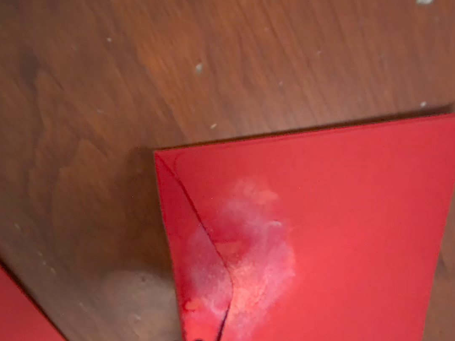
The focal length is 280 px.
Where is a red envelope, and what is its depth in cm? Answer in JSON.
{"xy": [306, 219], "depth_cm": 10.7}
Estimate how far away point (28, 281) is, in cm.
11.2
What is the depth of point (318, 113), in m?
0.10
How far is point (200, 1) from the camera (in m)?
0.09
